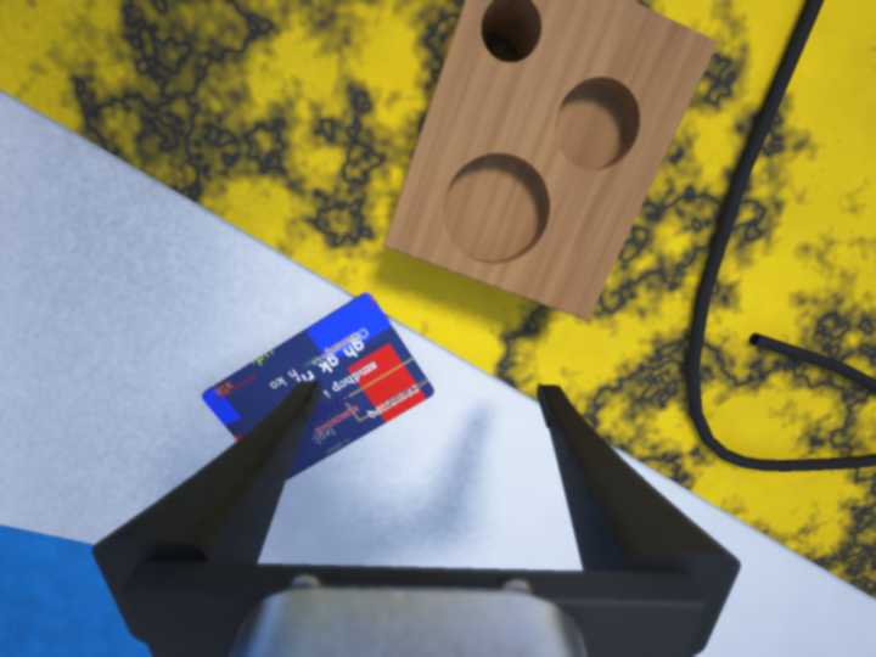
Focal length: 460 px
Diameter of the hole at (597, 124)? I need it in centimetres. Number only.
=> 2.7
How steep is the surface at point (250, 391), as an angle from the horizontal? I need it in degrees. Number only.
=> 0
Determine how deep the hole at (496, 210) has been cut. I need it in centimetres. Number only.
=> 0.9
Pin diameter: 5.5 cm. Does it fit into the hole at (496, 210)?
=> No.
